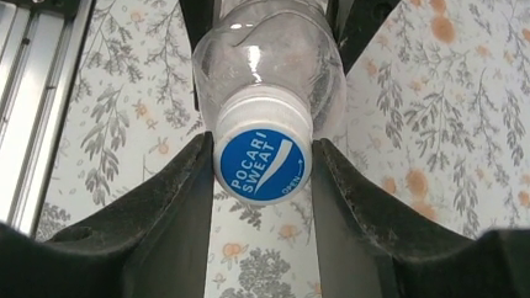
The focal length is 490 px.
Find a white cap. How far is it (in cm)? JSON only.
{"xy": [264, 123], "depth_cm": 13.5}
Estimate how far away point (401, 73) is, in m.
0.591
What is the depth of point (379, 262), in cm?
6.1
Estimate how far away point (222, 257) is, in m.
0.433
